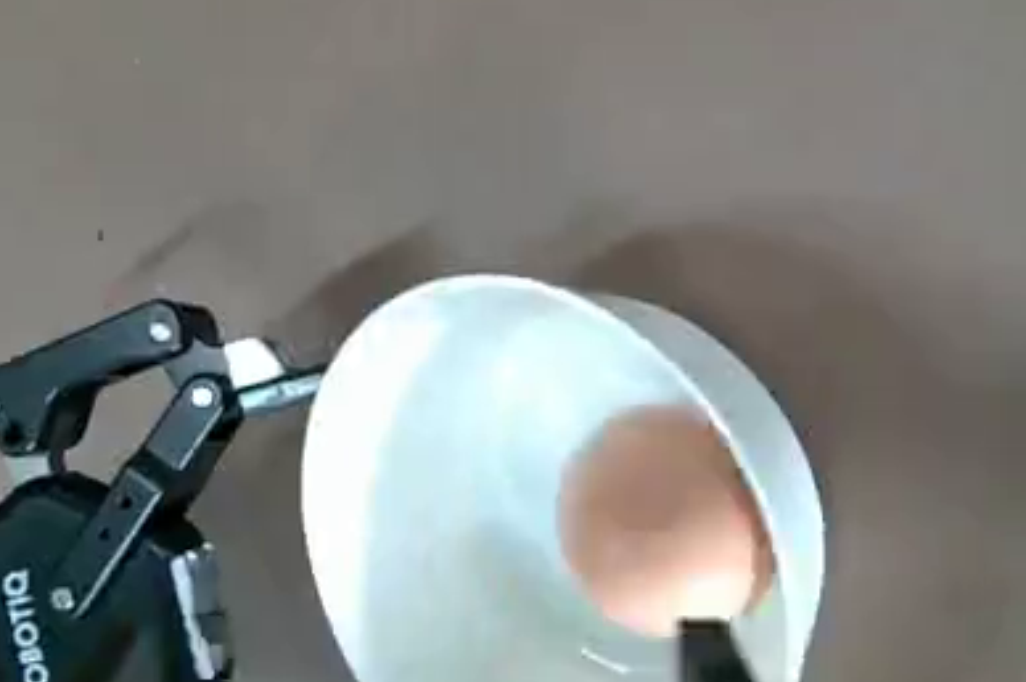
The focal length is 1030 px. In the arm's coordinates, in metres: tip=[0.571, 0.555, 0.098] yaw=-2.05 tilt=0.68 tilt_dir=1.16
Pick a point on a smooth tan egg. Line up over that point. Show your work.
Smooth tan egg: pixel (662, 530)
Going straight down, the gripper lands at: (654, 503)
Offset right in the image ≈ 0.002 m
Offset up in the image ≈ -0.004 m
Image right, in the arm's axes = (cos(yaw), sin(yaw)) = (cos(-2.05), sin(-2.05)) = (-0.461, -0.887)
Image up, in the arm's axes = (-sin(yaw), cos(yaw)) = (0.887, -0.461)
Move = offset right · image right + offset up · image up = 0.002 · (-0.461, -0.887) + (-0.004) · (0.887, -0.461) = (-0.004, 0.000) m
Target = tip + move = (0.571, 0.555) + (-0.004, 0.000) = (0.567, 0.555) m
Length of the move = √((-0.004)² + 0.000²) = 0.004 m
Lined up before the move (within 0.02 m)? 0.004 < 0.02, so yes
